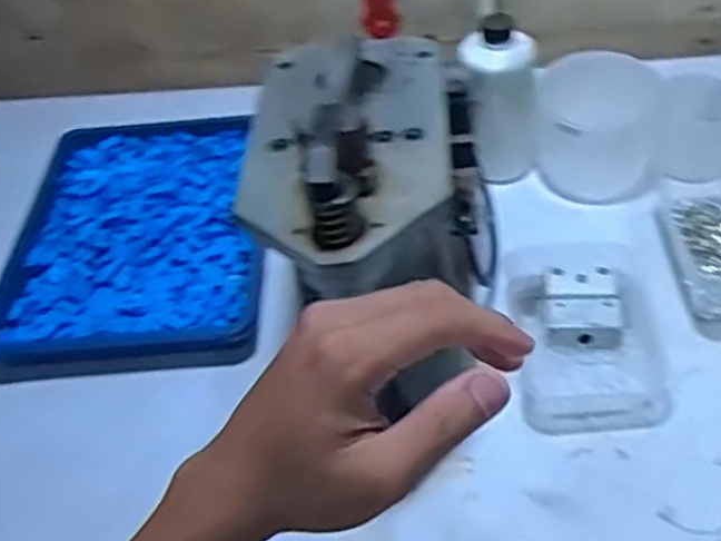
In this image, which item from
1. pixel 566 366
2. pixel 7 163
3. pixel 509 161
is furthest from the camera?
pixel 7 163

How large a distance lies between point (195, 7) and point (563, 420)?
28.63 inches

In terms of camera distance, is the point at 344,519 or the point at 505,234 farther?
the point at 505,234

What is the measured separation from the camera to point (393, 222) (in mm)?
476

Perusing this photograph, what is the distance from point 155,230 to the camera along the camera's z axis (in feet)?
2.687

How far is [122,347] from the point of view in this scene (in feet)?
2.367

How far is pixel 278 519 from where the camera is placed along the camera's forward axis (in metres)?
0.318

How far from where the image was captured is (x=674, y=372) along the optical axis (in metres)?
0.627

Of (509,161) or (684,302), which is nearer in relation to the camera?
(684,302)

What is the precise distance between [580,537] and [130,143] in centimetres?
62.8

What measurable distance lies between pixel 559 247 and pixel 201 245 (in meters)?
0.340

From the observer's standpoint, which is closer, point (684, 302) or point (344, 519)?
point (344, 519)

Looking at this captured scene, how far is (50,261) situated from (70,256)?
1.8 cm

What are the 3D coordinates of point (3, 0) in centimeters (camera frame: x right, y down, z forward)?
(-40.8, -31.2, 101.2)

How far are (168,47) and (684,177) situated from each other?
683 mm

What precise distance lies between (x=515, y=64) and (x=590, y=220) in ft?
0.527

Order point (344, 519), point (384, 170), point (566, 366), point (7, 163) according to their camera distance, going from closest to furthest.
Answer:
point (344, 519)
point (384, 170)
point (566, 366)
point (7, 163)

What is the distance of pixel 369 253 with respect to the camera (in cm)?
47.0

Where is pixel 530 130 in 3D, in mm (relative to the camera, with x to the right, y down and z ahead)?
(169, -137, 786)

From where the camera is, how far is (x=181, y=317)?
73.5 cm

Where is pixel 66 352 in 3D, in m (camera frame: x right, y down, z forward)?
(-0.249, 0.072, 0.724)

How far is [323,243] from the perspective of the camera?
47.2cm

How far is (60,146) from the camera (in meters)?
0.902
